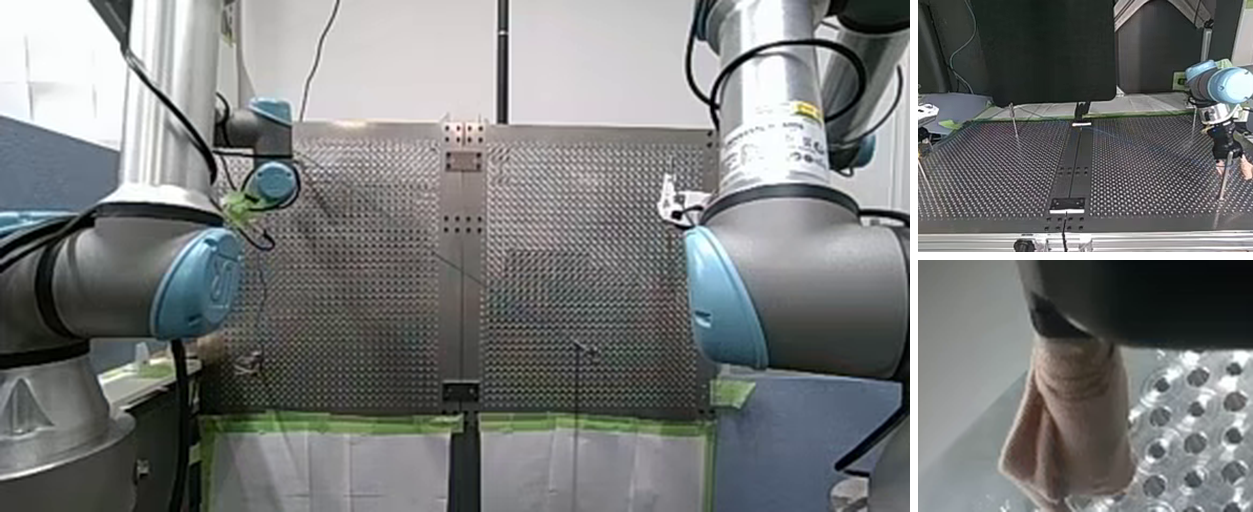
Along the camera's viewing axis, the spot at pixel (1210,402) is 25.4 centimeters out.
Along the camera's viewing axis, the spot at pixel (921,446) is 143.3 centimeters out.
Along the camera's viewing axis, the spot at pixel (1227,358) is 26.1 centimeters out.
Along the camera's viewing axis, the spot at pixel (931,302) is 170.3 centimeters out.
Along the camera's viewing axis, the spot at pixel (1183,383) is 26.5 centimeters out.
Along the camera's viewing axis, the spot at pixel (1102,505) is 25.1 centimeters out.
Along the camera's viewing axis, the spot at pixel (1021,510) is 26.8 centimeters out.
